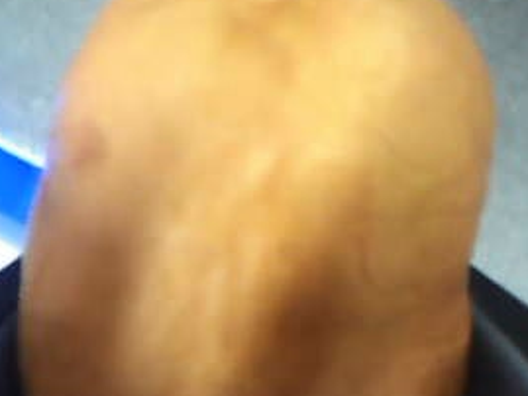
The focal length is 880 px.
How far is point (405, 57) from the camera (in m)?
0.092
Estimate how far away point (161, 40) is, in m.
0.092
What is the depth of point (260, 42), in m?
0.090
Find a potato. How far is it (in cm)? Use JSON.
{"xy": [244, 302], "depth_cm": 8.3}
